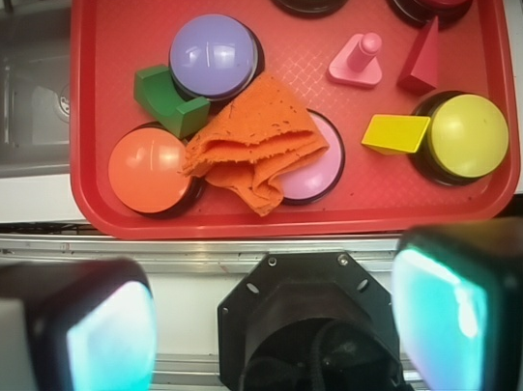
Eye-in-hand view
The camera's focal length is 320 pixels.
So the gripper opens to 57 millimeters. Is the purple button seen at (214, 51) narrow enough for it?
no

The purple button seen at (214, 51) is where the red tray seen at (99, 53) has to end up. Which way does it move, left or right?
right

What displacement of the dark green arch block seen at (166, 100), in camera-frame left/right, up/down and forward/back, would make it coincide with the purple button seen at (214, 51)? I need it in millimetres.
44 to the right, 38 up, 15 back

